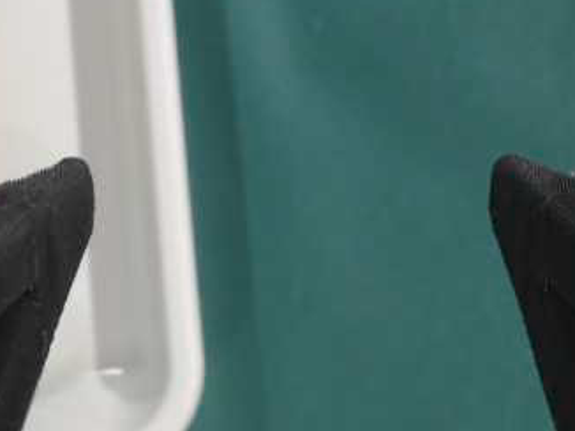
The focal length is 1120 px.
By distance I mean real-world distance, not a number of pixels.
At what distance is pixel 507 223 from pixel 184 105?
235 mm

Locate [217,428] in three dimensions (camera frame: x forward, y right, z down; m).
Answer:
(0.376, -0.023, 0.070)

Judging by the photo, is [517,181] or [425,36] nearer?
[517,181]

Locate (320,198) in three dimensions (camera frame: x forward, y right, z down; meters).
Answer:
(0.375, 0.011, -0.006)

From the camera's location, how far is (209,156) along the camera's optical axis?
377 millimetres

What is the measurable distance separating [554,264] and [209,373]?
25.2 centimetres

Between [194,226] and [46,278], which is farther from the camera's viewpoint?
[194,226]

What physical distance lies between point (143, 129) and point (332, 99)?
66 millimetres

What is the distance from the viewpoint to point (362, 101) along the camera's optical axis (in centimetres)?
37.5

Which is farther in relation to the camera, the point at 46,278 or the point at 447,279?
the point at 447,279

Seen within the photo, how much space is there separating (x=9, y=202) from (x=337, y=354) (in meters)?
0.243

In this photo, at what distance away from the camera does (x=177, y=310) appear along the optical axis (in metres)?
0.337

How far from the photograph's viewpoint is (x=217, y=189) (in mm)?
377

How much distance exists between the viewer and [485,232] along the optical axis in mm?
371

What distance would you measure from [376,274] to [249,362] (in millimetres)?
51

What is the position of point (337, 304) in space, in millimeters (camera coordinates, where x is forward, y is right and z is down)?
(373, 17, 29)

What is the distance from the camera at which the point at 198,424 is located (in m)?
0.376

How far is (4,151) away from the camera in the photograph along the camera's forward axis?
1.248 ft

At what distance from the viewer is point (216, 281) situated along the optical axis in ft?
1.235

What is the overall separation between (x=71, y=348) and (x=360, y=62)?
136 mm

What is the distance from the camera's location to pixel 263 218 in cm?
37.6
